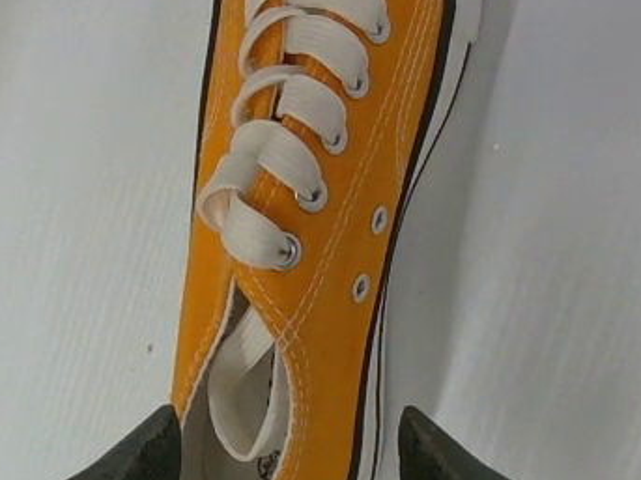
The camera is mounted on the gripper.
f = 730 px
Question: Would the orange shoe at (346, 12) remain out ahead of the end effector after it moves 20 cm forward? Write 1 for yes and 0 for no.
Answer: 0

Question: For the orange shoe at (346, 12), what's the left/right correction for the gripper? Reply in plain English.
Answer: 1.6 cm right or so.

